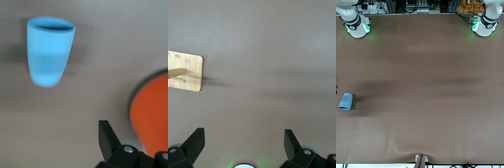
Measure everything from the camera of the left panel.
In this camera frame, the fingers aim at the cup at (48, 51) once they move up.
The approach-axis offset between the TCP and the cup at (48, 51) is 11.3 cm.
